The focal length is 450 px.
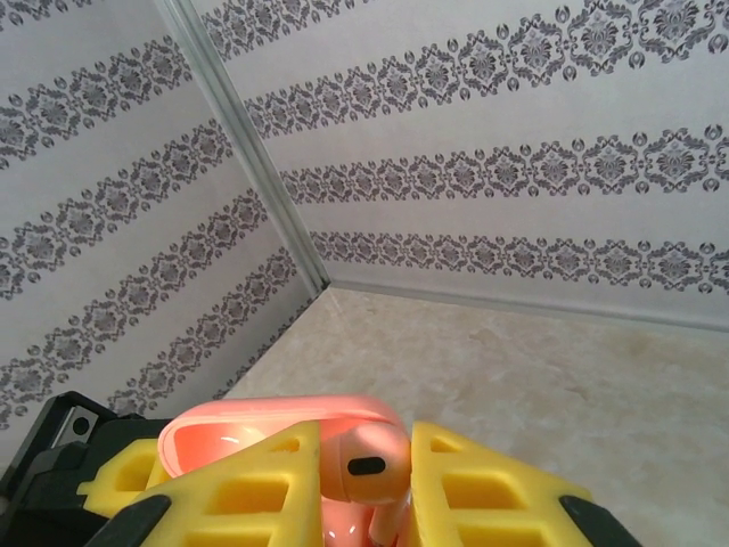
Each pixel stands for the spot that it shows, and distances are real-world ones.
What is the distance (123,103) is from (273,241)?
345mm

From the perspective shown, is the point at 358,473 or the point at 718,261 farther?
the point at 718,261

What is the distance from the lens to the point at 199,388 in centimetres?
79.3

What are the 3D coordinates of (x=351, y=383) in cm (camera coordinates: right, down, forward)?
(-2.0, 15.5, 66.4)

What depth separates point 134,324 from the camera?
699 millimetres

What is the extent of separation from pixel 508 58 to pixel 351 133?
0.867 ft

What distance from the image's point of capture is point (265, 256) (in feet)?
2.874

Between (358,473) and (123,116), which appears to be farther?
(123,116)

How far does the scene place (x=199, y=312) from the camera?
781 millimetres

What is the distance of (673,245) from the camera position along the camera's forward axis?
502 mm

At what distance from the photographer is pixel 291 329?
2.734 feet

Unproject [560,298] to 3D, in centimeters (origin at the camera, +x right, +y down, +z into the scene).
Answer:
(28.1, 2.8, 64.0)

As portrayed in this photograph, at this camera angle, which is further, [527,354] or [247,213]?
[247,213]

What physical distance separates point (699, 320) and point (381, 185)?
1.513 ft

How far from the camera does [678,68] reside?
1.320 feet

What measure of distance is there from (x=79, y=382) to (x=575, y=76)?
2.462 ft

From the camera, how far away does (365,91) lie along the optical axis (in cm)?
61.3

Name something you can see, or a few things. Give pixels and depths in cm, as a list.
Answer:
- open case [251, 427]: 10.4 cm
